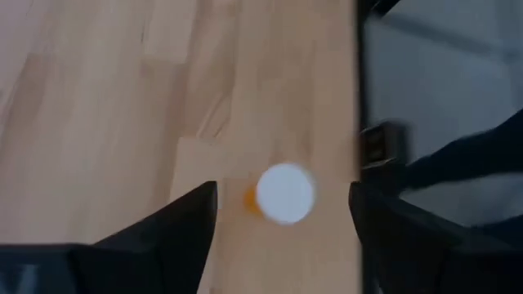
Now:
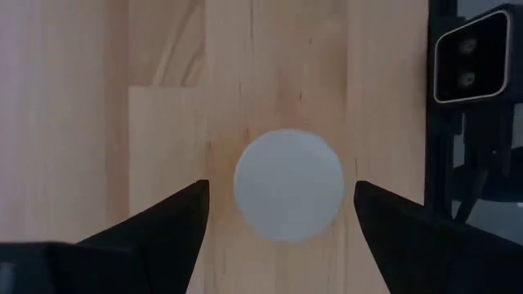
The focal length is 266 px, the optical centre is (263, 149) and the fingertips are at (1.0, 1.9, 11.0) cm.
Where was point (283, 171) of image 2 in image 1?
[284, 189]
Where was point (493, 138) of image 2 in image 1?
[392, 188]
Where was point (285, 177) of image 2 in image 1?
[285, 192]
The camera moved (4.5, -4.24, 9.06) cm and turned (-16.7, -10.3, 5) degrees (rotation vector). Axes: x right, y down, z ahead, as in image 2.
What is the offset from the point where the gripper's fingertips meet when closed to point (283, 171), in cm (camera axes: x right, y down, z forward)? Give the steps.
In image 1: (284, 189)
Lens distortion: small
Without the rotation = (284, 189) rotated by (16.7, 10.3, -5) degrees = (334, 107)
Disparity in y = 107 − 171 = -64 px
Pixels from centre = 107 − 149 = -42 px
Depth = (focal length × move down − pixels from centre × move ahead) / disparity = (266 × (-4.24) − (-42) × 9.06) / (-64) = (-1127.84 − (-380.52)) / (-64) = -747.32 / (-64) = 11.7 cm
Right of the camera = (x − centre x) × depth / focal length = (283 − 263) × 11.7 / 266 = 0.9 cm
Down from the camera = (y − centre y) × depth / focal length = (171 − 149) × 11.7 / 266 = 1.0 cm
From the fingertips = (right, down, depth) − fingertips = (0.9, 1.0, 11.7) − (1.0, 1.9, 11.0) = (-0.1, -0.9, 0.7) cm
Between the fingers? maybe
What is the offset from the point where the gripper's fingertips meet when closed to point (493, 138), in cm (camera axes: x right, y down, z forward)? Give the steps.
In image 1: (392, 188)
Lens distortion: small
Without the rotation = (392, 188) rotated by (16.7, 10.3, -5) degrees = (459, 95)
Disparity in y = 95 − 138 = -43 px
Pixels from centre = 95 − 149 = -54 px
Depth = (focal length × move down − pixels from centre × move ahead) / disparity = (266 × (-4.24) − (-54) × 9.06) / (-43) = (-1127.84 − (-489.24)) / (-43) = -638.6 / (-43) = 14.9 cm
Right of the camera ≈ 13.1 cm
Down from the camera ≈ -0.6 cm
From the fingertips = (right, down, depth) − fingertips = (13.1, -0.6, 14.9) − (1.0, 1.9, 11.0) = (12.1, -2.5, 3.9) cm
Between the fingers? no
